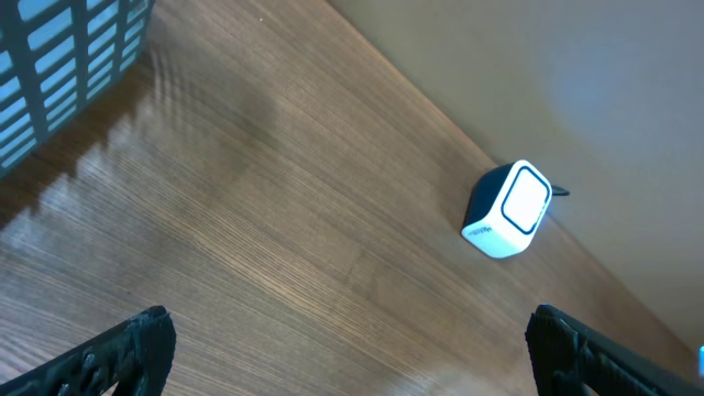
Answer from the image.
Quick one: depth of the spot at 494,242? [cm] No need to be exact. around 51 centimeters
Quick one: depth of the spot at 127,240? [cm] No need to be exact. around 30 centimeters
Quick one: depth of the spot at 94,257? [cm] No need to be exact. around 29 centimeters
Quick one: depth of the spot at 579,366? [cm] No need to be exact. around 7 centimeters
Quick one: depth of the spot at 589,41? [cm] No need to be exact. around 42 centimeters
